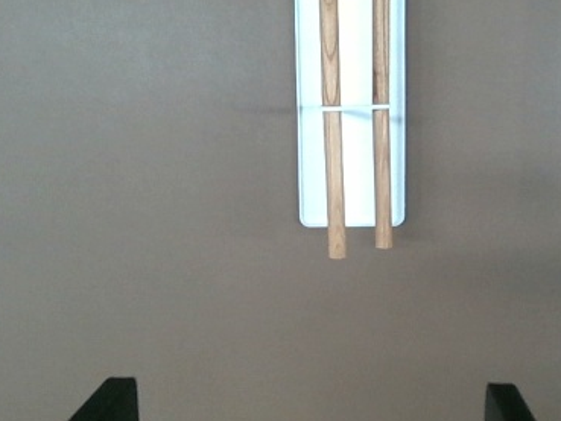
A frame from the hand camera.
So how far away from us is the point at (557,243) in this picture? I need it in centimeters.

58 cm.

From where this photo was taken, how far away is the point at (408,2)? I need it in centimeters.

55 cm.

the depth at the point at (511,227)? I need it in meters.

0.58 m.

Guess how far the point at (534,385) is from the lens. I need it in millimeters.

606 mm.

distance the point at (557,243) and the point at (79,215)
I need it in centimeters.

49 cm.

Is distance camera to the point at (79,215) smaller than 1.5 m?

Yes.

